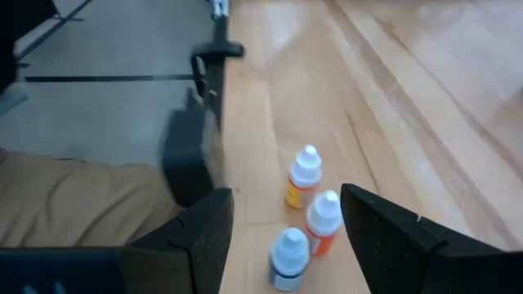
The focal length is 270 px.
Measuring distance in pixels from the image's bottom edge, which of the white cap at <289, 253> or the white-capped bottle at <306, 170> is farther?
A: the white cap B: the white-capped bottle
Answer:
B
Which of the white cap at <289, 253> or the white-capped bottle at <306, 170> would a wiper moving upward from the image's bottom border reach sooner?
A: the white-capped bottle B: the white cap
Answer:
B
